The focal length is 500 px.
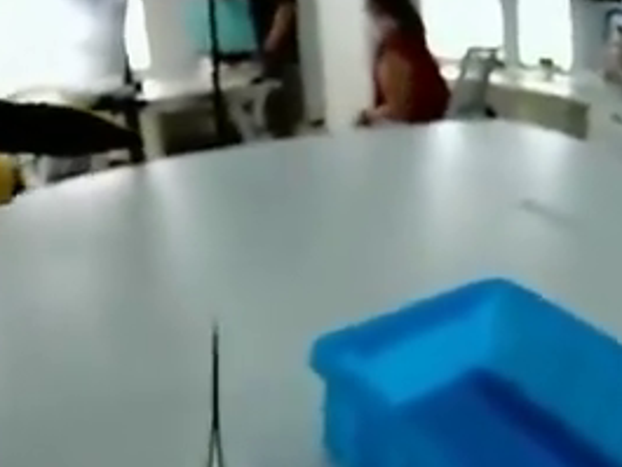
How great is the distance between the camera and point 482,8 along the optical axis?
4.888 meters

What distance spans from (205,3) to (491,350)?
209.5 cm

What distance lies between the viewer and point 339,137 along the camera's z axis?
0.904m

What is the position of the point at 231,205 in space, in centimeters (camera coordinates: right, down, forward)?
(-8.7, -3.1, 54.0)

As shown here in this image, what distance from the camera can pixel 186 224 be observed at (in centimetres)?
49.0

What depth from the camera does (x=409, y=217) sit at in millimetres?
505

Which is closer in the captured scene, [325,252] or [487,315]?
[487,315]

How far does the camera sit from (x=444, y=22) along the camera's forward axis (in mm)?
4718

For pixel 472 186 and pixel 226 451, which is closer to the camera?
pixel 226 451

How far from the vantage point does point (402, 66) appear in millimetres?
1767

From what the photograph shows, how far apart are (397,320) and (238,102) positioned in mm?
2204

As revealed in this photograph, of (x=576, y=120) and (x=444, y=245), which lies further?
(x=576, y=120)

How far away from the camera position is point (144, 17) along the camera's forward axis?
3.828m

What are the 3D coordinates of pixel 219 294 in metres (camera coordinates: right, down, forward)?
(-0.066, 0.044, 0.352)

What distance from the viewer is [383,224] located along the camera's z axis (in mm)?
485

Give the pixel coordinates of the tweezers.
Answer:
(214,411)

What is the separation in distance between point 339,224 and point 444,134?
547 millimetres

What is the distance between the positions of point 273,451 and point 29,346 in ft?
0.609
